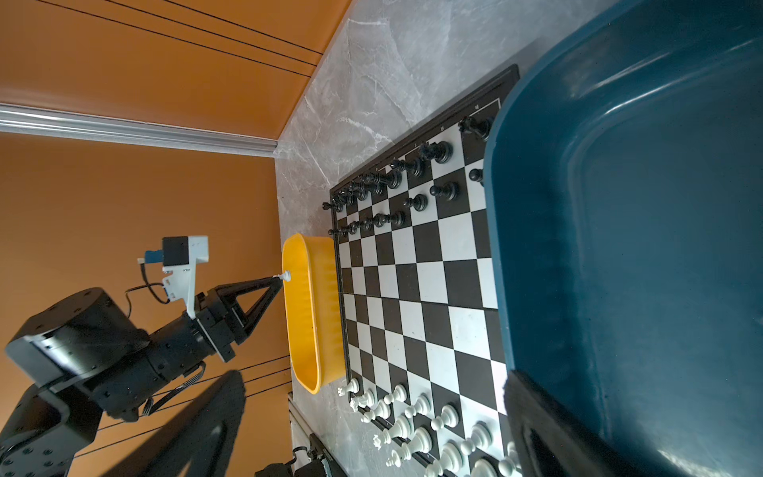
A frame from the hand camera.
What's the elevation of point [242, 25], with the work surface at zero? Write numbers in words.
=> Five inches.
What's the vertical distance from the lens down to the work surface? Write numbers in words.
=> Eight inches.
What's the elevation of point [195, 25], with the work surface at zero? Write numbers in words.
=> Eight inches.
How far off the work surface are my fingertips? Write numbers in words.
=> Six inches.
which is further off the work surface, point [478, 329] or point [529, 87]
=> Point [529, 87].
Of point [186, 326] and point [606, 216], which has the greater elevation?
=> Point [186, 326].
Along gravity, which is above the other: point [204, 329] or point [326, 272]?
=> Point [204, 329].
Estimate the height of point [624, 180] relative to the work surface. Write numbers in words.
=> Zero inches.
